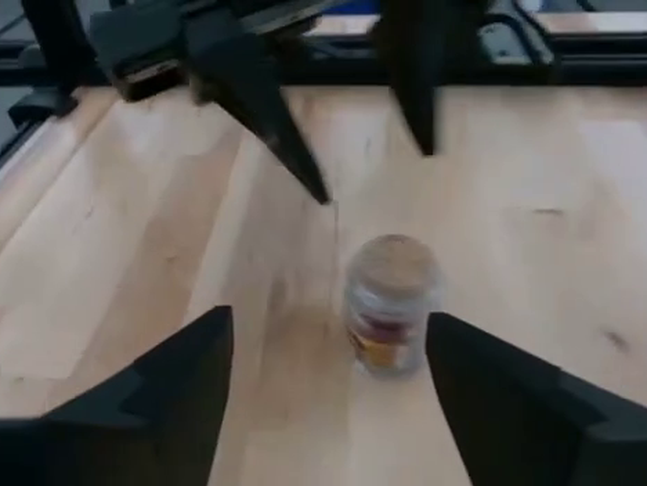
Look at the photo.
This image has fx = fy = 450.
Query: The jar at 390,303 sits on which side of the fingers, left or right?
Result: Right, as far as I can tell.
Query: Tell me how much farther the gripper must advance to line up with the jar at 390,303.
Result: Something like 0.062 metres.
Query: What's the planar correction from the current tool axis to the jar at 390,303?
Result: It's 0.028 metres right and 0.025 metres down in the gripper's frame.
